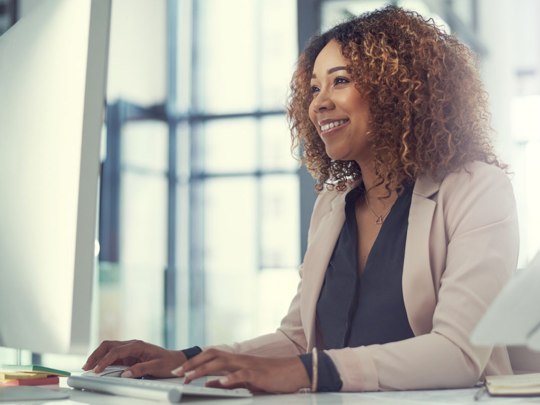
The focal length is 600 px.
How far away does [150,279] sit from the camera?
6302 millimetres

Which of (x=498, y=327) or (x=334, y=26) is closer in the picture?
(x=498, y=327)

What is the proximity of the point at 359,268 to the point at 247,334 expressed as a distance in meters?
5.02

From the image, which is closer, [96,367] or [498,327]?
[498,327]

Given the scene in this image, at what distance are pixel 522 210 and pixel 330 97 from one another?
12.4 feet

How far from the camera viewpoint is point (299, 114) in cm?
201

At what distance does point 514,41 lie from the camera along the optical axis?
5.28 m

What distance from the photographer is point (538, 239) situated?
5.05 metres

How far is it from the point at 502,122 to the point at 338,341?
3.82 metres

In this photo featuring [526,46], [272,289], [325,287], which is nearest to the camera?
[325,287]

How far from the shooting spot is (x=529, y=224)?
511 cm

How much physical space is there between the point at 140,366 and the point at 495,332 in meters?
0.69

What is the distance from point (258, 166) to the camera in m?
6.39

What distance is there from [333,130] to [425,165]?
0.29m

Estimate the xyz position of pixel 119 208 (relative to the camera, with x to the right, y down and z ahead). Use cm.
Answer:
(-146, 6, 586)

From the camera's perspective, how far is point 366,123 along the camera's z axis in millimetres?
1595

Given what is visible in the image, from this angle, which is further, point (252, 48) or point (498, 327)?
point (252, 48)

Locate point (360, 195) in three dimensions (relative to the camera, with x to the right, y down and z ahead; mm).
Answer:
(253, -20, 1657)

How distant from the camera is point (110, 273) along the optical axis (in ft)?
18.7

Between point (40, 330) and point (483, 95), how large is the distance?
51.4 inches

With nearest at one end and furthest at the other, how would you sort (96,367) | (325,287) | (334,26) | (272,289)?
(96,367) → (325,287) → (334,26) → (272,289)

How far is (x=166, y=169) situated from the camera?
6747mm

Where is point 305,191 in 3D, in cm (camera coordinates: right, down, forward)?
(31, -9, 515)
